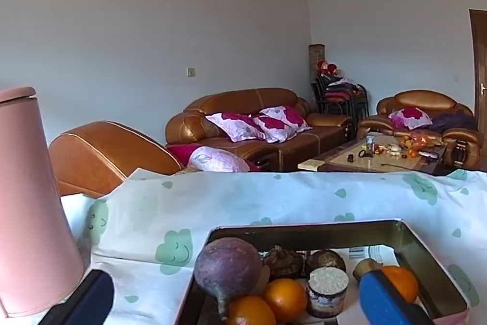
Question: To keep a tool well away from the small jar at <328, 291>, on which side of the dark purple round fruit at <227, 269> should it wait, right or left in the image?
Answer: left

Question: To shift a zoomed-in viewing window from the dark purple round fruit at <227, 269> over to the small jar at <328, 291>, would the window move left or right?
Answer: right

